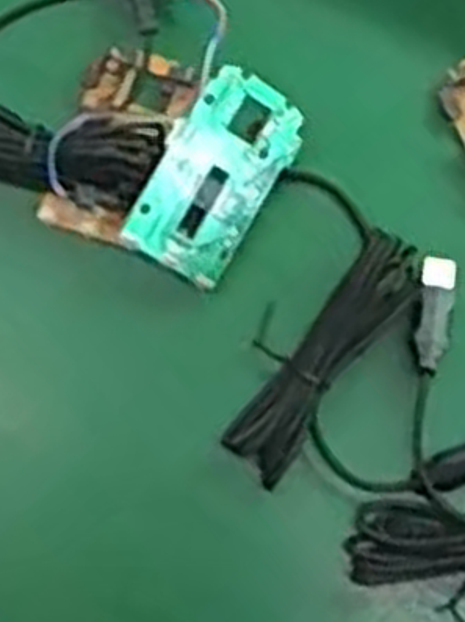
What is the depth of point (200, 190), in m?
0.462
